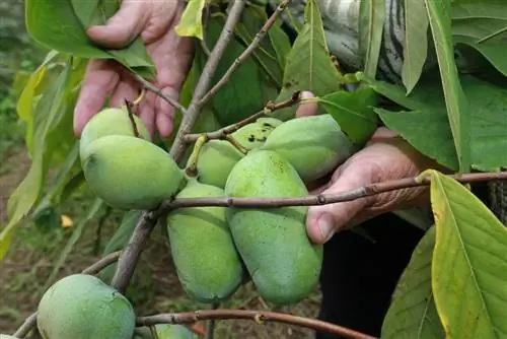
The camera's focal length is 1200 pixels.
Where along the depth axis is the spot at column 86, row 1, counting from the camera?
39.9 inches
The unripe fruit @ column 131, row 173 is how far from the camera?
31.6 inches
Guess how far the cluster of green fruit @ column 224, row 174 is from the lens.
33.9 inches
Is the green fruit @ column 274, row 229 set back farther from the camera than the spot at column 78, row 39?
no
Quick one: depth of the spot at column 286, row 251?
31.3 inches
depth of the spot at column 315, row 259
31.8 inches
